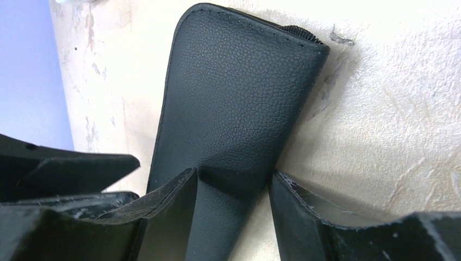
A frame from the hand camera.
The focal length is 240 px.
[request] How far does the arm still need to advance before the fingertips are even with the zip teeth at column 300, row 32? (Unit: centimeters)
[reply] 2.8 cm
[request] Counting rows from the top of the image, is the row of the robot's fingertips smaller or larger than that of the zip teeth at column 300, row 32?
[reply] larger
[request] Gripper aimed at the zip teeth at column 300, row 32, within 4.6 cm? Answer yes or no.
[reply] no
